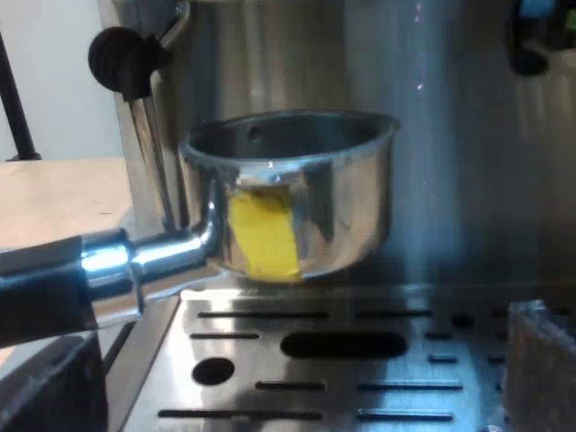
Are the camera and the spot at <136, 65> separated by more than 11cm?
yep
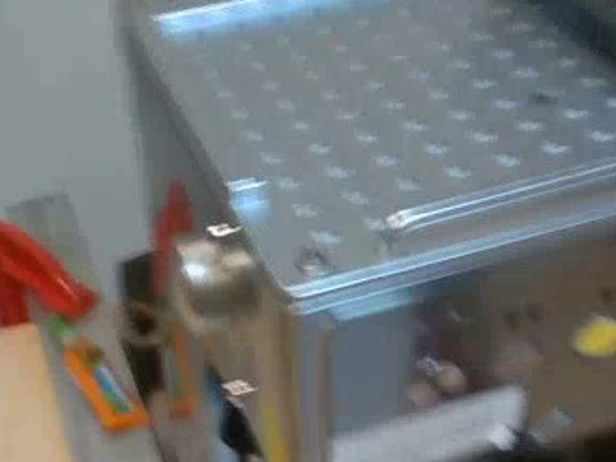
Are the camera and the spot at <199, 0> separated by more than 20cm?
yep
